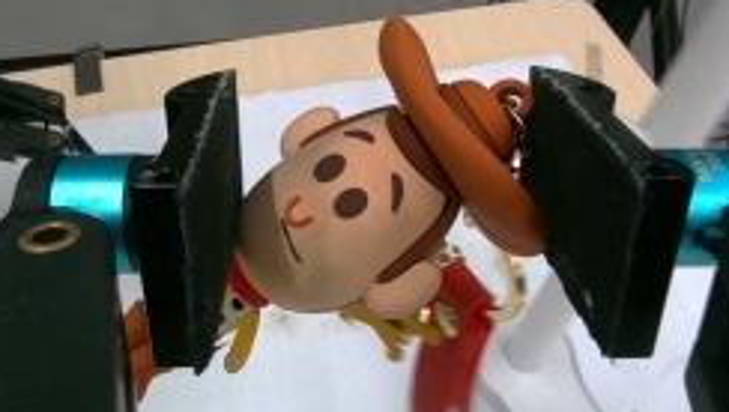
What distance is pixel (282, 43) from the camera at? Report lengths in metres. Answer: 0.537 metres
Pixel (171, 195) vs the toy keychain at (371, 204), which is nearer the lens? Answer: pixel (171, 195)
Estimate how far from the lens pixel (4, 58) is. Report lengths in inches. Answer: 53.9 inches
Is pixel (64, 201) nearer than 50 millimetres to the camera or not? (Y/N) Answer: N
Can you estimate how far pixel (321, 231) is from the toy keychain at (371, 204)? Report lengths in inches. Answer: 0.4 inches
